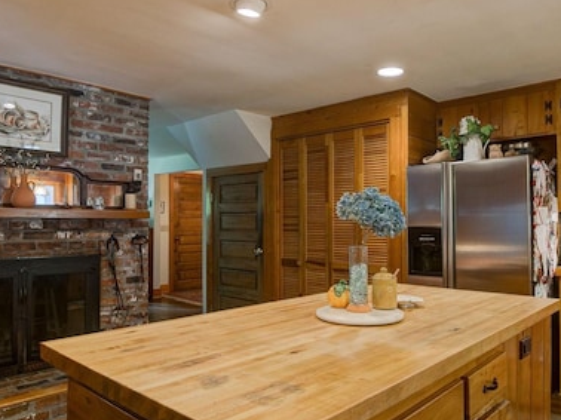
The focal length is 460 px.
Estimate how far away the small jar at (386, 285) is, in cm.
171.0
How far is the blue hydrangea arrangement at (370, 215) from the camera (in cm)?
172.5
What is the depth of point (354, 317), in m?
1.591
